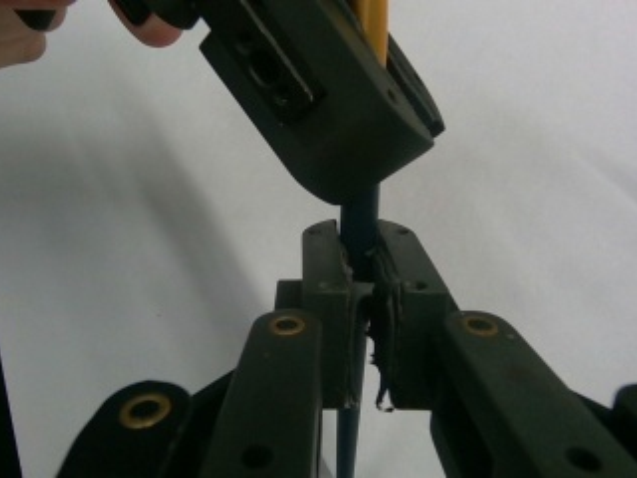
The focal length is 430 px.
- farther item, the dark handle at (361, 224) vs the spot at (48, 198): spot at (48, 198)
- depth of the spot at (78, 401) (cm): 15.6
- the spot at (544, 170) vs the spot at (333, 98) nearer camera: spot at (333, 98)
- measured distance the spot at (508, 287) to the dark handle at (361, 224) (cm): 11.6
